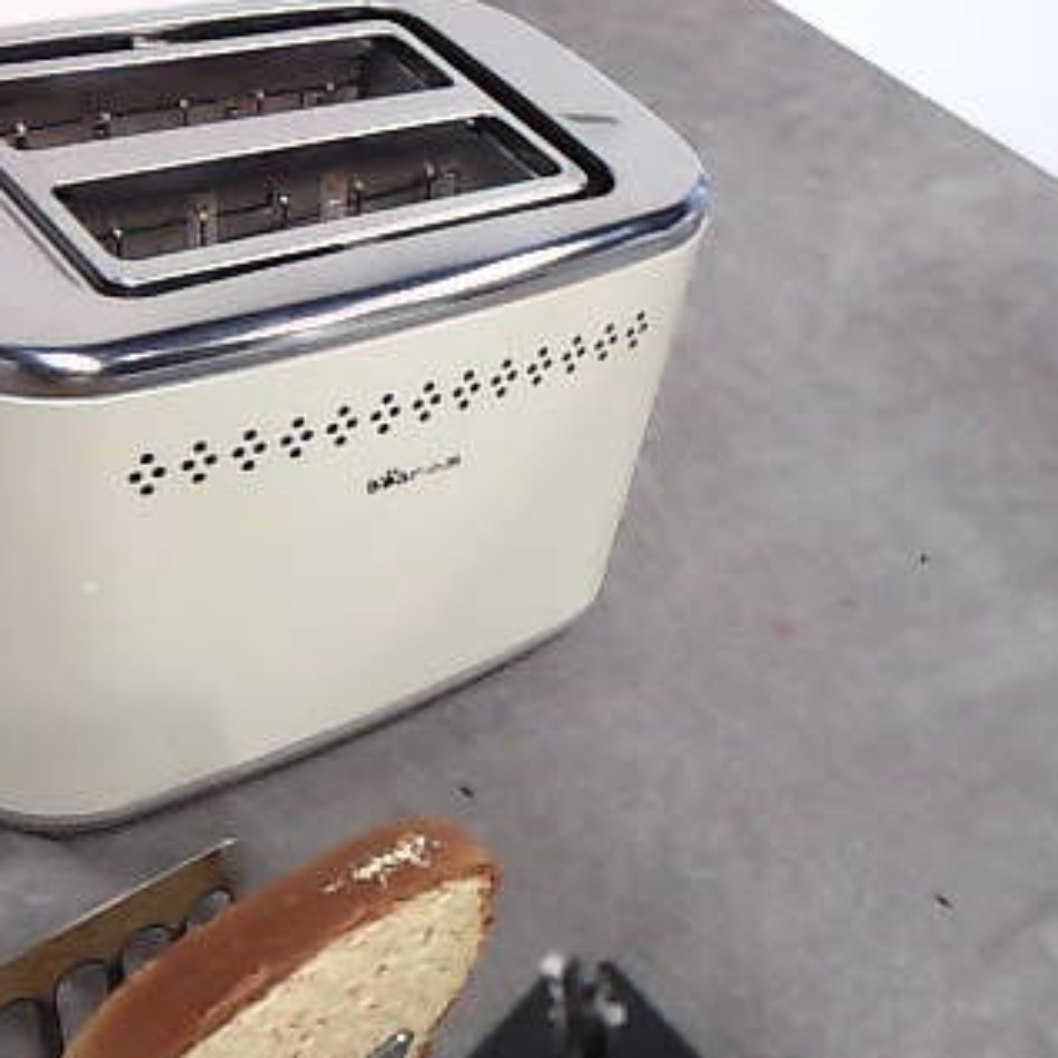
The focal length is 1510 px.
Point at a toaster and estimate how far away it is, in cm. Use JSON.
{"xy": [208, 408], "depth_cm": 35.9}
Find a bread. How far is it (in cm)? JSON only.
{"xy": [275, 1026], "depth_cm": 29.2}
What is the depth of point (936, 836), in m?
0.54
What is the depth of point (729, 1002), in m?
0.47
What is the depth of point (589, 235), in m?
0.42
